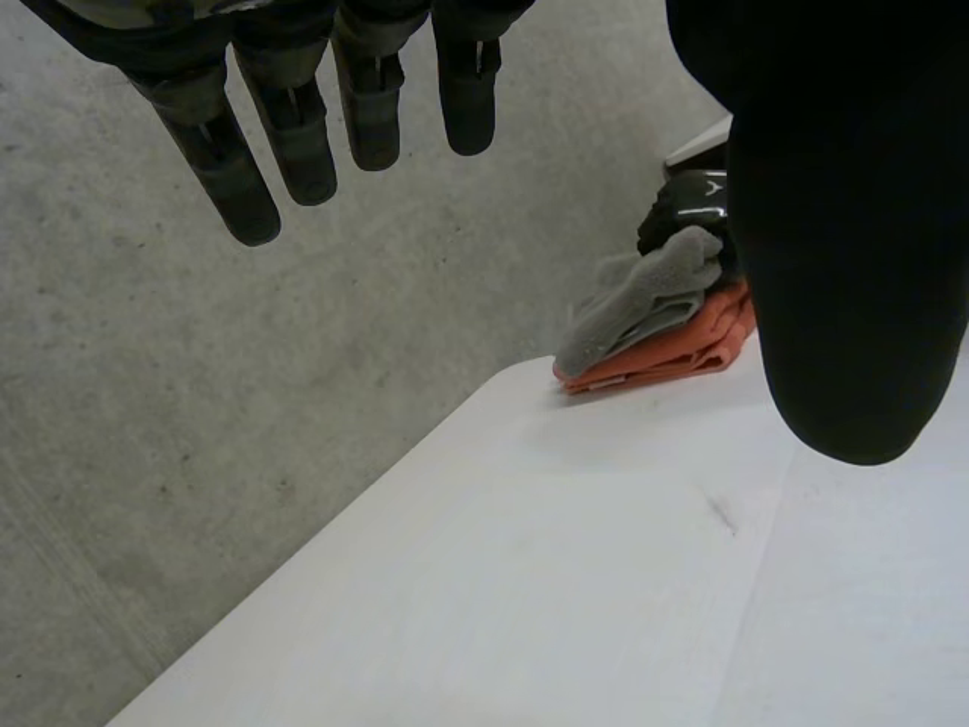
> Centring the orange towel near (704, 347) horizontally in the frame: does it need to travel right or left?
Left.
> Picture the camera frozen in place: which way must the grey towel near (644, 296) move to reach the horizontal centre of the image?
Left.
